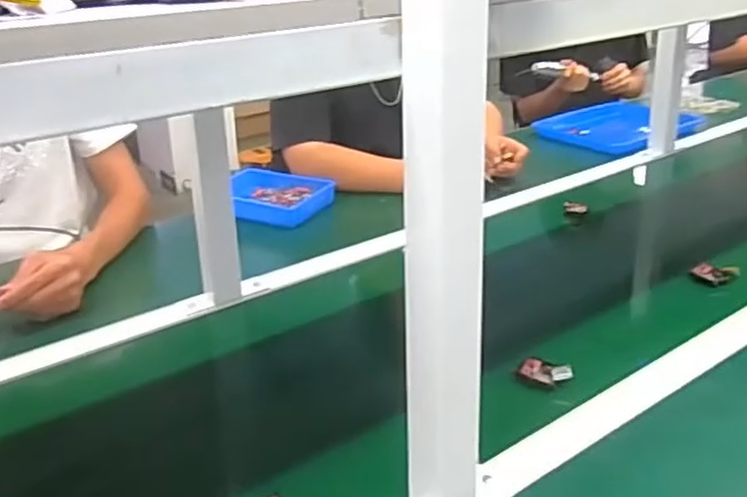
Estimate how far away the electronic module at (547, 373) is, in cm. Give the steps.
Edge pixels: (517, 367), (571, 379)
True size ≈ 6.1 cm
Apparent size = √((571 − 517)² + (379 − 367)²) = 55 px
Focal length ≈ 670 px
Distance = focal length × true size / apparent size = 670 × 6.1 / 55 = 74.3 cm
